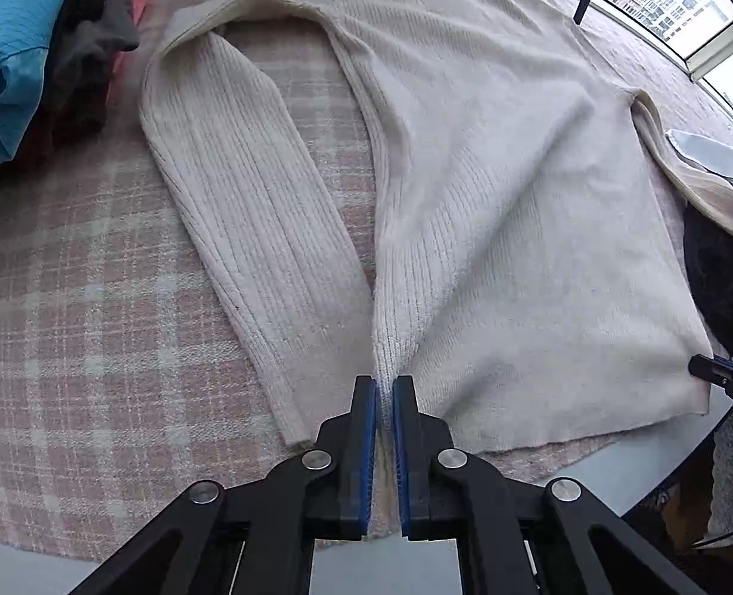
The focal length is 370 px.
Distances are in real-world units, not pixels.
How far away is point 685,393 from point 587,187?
0.19 m

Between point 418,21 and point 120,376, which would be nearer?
point 120,376

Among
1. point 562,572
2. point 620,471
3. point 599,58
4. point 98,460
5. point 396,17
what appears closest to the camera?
point 562,572

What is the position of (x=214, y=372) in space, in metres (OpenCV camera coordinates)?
(-0.072, 0.036, 0.160)

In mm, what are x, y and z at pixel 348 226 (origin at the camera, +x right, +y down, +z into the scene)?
(-10, -38, 192)

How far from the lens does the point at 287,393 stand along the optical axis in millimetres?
163

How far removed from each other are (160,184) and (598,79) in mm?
472

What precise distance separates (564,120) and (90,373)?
0.39m

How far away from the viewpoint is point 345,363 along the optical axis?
17.3 centimetres

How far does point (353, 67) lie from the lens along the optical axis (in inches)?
8.66

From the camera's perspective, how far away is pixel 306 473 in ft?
0.24

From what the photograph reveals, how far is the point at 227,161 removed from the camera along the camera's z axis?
18.3 cm

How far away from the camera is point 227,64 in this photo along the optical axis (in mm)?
192

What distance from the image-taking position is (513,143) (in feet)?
0.75

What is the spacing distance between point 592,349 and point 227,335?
218 millimetres

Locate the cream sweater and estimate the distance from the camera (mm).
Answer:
(499, 173), 210 mm

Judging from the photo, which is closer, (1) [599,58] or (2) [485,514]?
(2) [485,514]

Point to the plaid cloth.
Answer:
(63, 316)

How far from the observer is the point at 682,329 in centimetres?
22.3
